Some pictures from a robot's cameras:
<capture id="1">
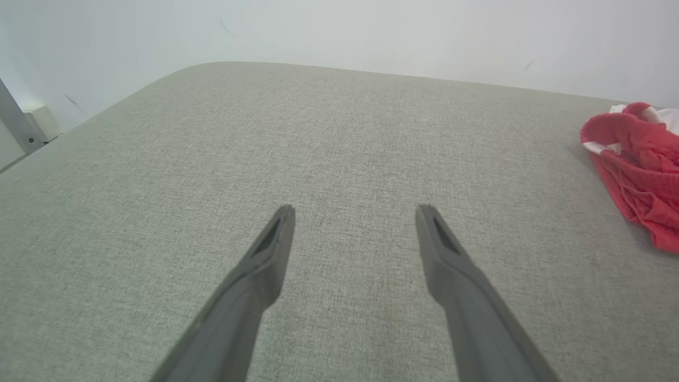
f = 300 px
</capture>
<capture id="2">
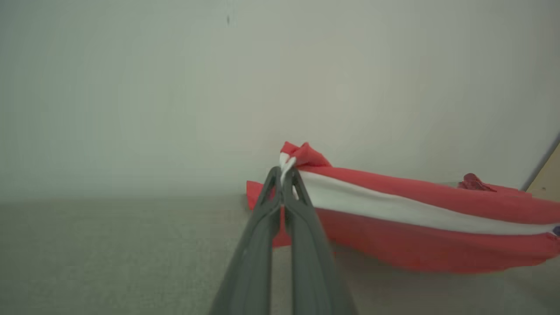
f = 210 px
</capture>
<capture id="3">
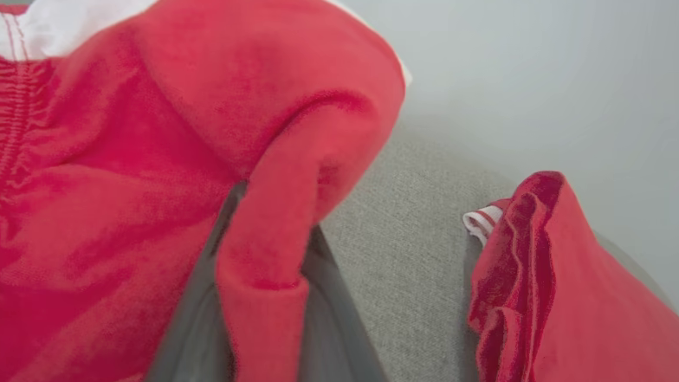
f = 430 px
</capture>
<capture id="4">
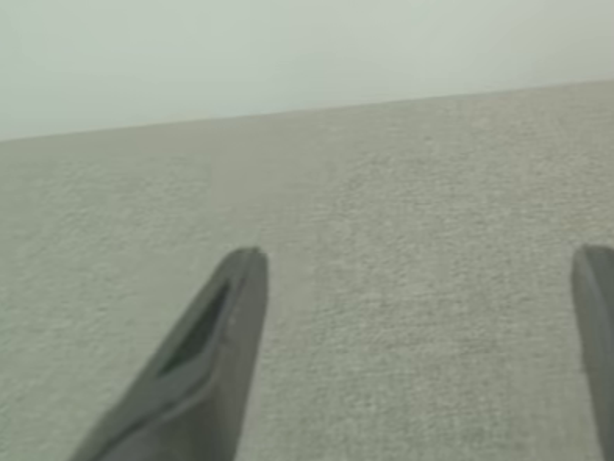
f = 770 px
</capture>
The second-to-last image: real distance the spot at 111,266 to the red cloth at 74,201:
4 cm
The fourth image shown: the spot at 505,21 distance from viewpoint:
56 cm
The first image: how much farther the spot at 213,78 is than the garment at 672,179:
26 cm
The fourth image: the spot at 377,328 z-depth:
25 cm
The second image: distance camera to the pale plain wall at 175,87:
39 cm
